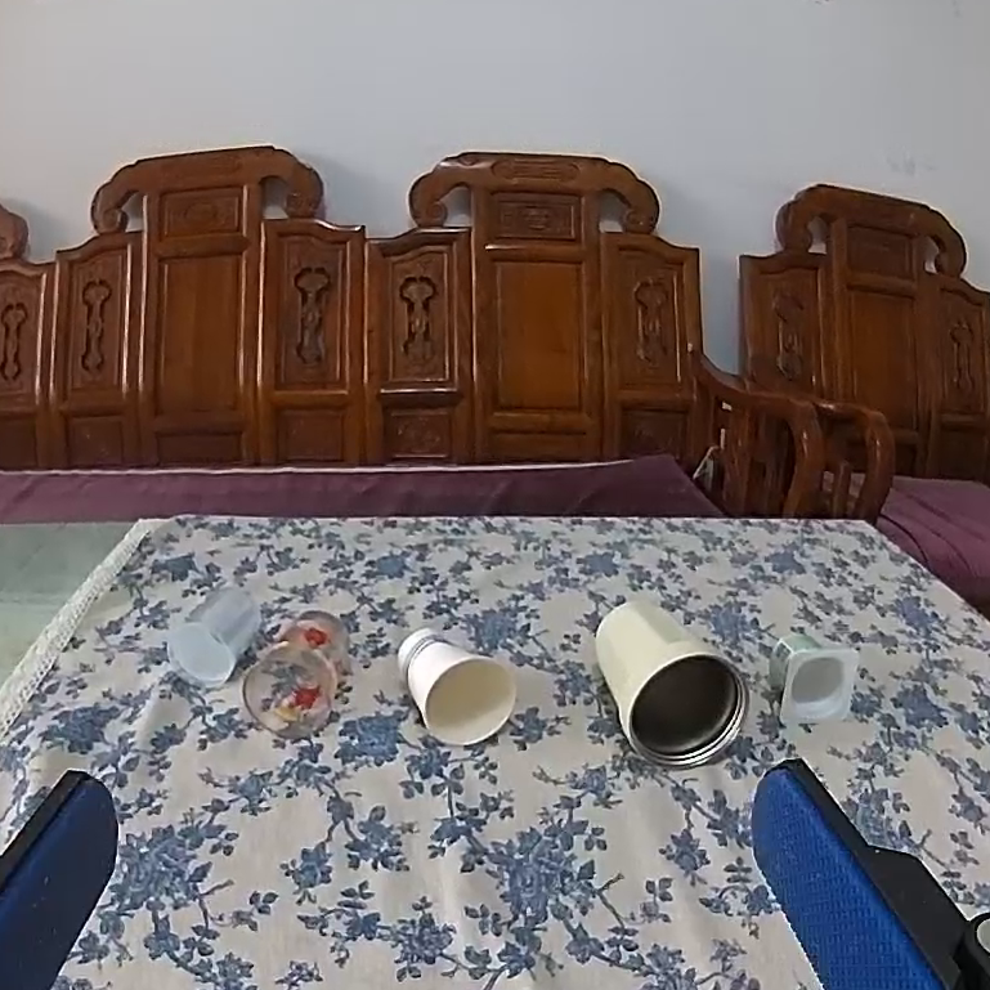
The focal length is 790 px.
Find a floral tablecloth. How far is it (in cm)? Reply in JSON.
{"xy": [439, 913], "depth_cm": 41.7}
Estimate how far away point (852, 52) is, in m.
1.406
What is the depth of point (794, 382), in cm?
160.0
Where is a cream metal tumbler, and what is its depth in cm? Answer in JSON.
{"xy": [664, 688], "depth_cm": 55.5}
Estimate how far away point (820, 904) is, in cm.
9.3
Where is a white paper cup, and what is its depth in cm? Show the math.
Pixel: (458, 688)
Edge pixels: (397, 669), (508, 717)
Apparent span = √((508 - 397)² + (717 - 669)²) = 121 px
Actual span ≈ 9.0 cm
Depth = focal length · actual span / apparent span = 790 · 9.0 / 121 = 58.8 cm
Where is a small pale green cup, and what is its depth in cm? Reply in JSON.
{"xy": [815, 677], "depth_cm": 57.3}
